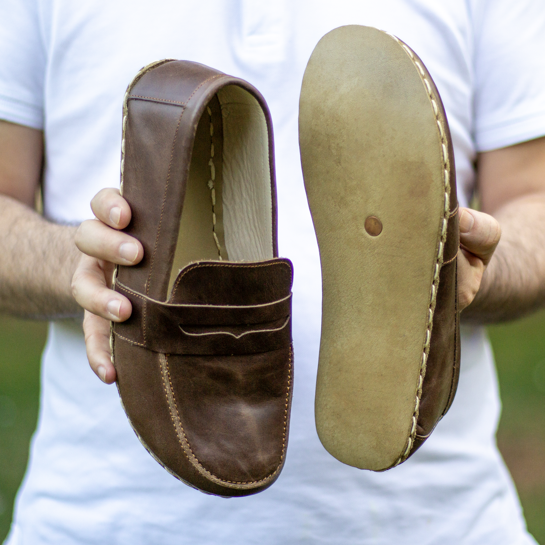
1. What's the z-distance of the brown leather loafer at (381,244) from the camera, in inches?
Maybe 23.6 in.
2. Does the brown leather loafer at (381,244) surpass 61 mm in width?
Yep
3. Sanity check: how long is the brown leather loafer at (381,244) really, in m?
Looks like 0.280 m.
